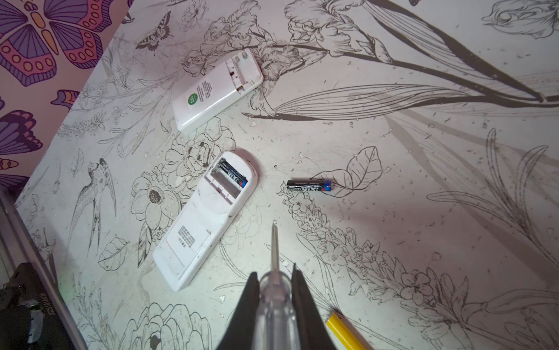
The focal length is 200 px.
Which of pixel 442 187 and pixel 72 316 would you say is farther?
pixel 72 316

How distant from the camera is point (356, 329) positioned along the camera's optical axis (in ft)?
0.515

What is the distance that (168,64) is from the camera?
1.065 feet

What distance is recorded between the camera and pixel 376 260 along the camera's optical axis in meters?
0.163

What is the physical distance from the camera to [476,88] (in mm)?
168

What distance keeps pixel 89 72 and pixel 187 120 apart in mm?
401

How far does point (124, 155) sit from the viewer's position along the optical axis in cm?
30.8

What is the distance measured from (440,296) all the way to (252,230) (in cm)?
16.0

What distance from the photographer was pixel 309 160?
203 mm

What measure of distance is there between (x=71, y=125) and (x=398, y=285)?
56.9cm

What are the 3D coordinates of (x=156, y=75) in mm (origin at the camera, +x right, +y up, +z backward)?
(-198, 149, -329)

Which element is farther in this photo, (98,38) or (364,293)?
(98,38)

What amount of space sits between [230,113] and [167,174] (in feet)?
0.377

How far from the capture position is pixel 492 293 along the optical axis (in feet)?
0.446

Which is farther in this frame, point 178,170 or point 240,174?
point 178,170

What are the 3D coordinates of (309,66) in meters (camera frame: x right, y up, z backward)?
(0.041, 0.114, -0.231)

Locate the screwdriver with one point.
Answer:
(274,245)

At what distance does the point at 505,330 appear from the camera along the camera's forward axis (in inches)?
5.12
